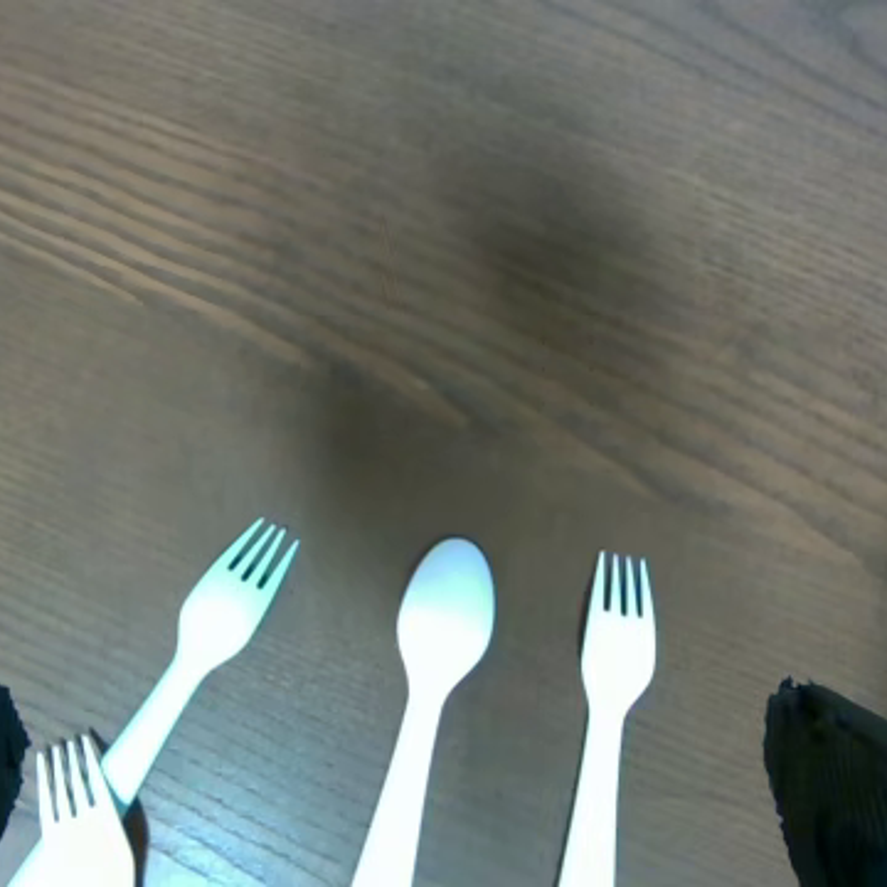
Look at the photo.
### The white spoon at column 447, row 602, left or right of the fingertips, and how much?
right by 2.2cm

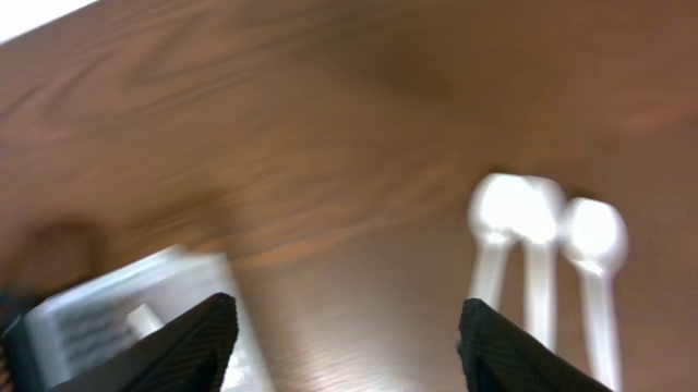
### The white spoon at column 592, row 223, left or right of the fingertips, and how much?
right by 22.0cm

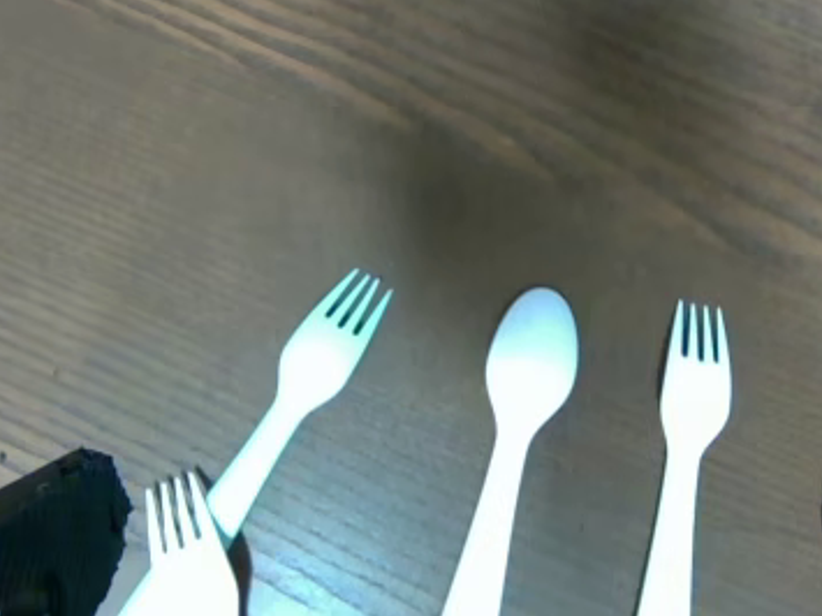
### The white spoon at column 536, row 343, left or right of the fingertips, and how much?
right by 2.6cm

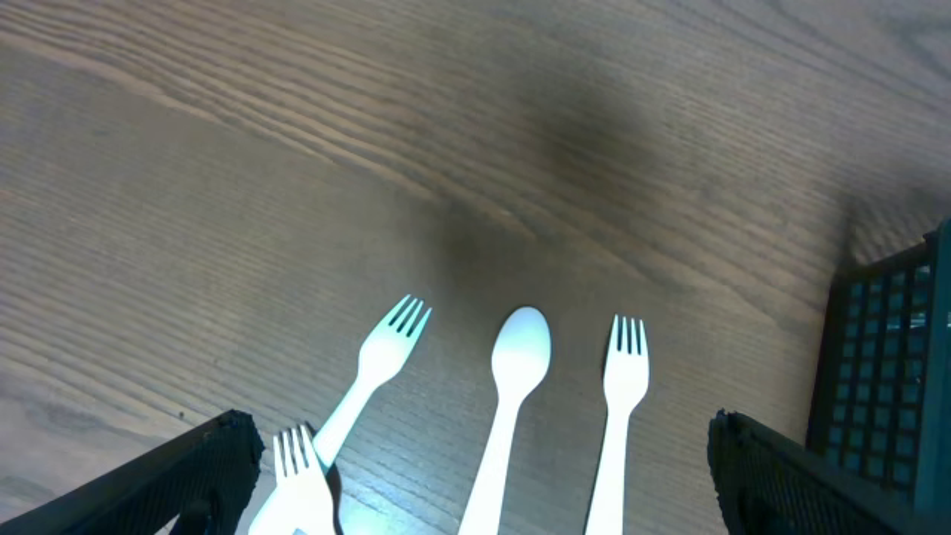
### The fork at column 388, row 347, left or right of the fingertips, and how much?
left by 5.1cm

